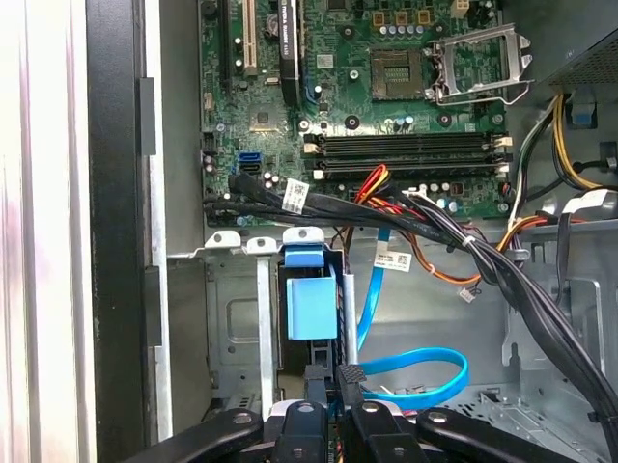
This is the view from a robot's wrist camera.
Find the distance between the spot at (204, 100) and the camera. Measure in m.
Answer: 0.306 m
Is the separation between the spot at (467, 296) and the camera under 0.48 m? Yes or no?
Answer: yes
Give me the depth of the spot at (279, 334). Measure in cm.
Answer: 16.8 cm
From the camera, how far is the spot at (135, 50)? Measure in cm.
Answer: 15.1 cm
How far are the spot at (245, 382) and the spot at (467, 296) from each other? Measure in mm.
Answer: 196 mm
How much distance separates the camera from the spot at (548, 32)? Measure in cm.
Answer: 26.3 cm
